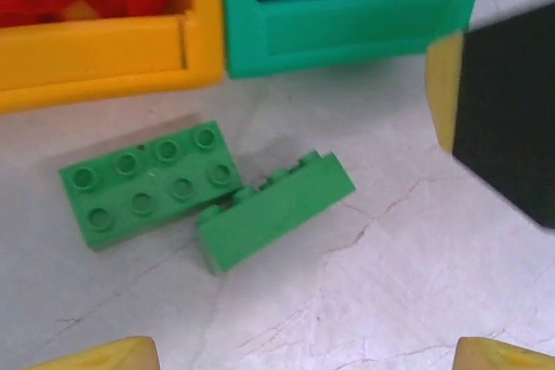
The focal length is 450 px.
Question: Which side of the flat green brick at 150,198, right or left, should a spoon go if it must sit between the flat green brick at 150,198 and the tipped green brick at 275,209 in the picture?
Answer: right

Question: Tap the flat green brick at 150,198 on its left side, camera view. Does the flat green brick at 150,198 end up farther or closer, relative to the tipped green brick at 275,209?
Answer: closer

